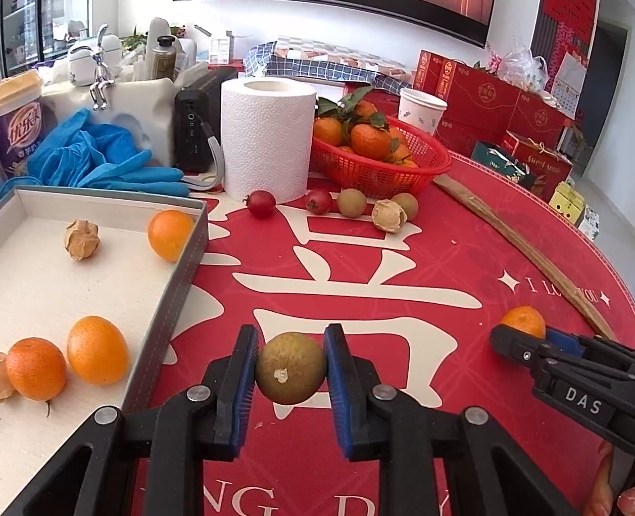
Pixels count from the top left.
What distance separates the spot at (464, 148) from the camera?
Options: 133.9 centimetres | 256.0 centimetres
133.9 centimetres

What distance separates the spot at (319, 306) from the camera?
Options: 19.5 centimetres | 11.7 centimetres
19.5 centimetres

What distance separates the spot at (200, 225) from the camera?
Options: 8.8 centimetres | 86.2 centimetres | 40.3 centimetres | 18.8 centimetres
18.8 centimetres

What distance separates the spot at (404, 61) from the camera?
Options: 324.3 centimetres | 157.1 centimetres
157.1 centimetres

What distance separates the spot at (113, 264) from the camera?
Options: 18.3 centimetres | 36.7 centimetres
18.3 centimetres

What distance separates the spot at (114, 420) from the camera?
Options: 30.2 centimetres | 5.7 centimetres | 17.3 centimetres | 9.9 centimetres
5.7 centimetres

